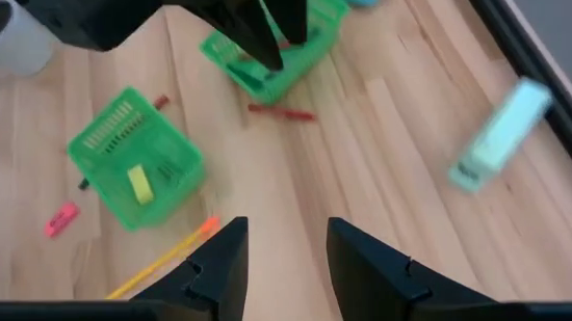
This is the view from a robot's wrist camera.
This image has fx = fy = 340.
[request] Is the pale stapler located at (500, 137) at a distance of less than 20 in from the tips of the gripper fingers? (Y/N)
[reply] Y
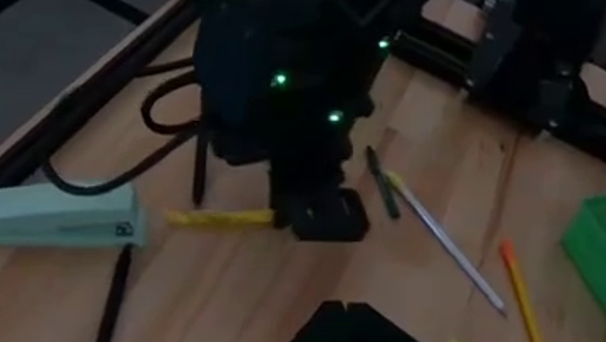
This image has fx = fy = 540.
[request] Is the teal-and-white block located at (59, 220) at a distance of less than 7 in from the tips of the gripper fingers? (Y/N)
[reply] N
